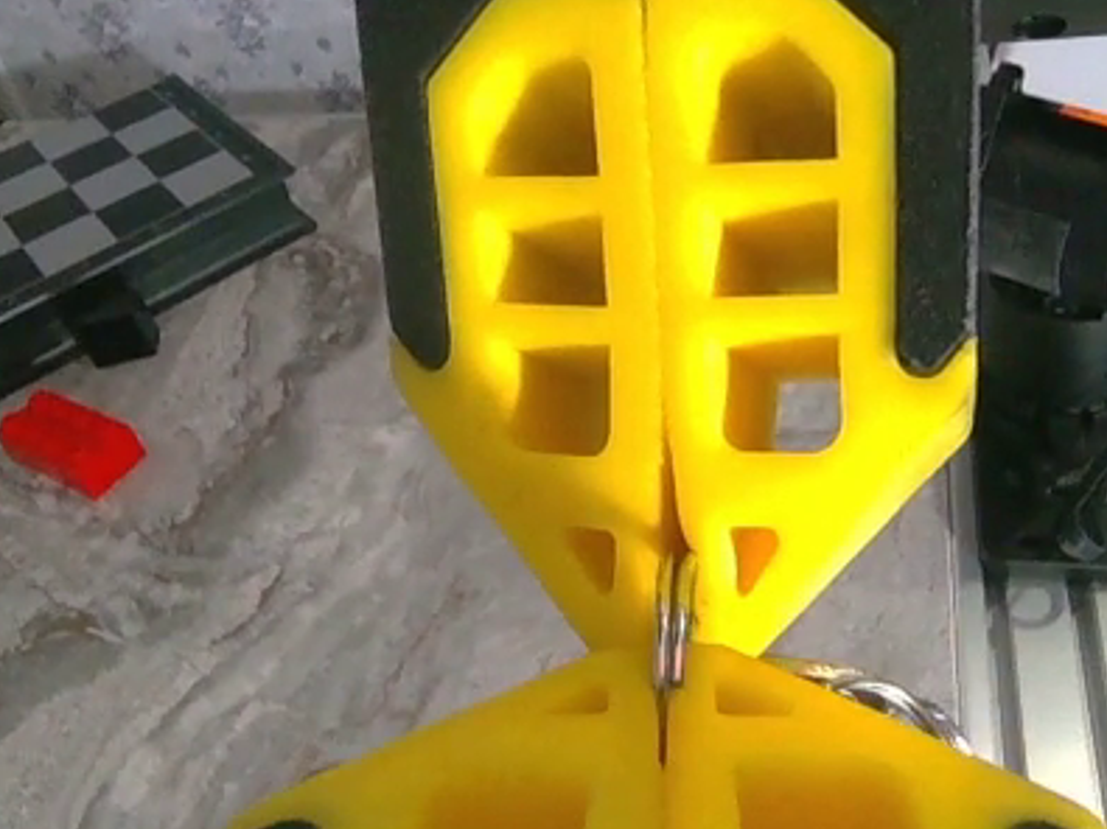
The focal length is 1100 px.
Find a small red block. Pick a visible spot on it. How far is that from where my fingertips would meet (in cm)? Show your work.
Where the fingertips would meet: at (659, 715), depth ≈ 9.3 cm
Small red block: at (54, 438), depth ≈ 50.3 cm
Ahead = object depth - fingertip depth = 50.3 - 9.3 = 41.0 cm
Right of the fingertips ≈ -27.3 cm
Down from the fingertips ≈ 2.8 cm
Straight-line distance = sqrt(ahead^2 + right^2 + down^2) = sqrt(41.0^2 + (-27.3)^2 + 2.8^2) = 49.3 cm
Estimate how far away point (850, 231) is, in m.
0.087
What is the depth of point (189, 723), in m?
0.403
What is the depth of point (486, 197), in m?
0.095
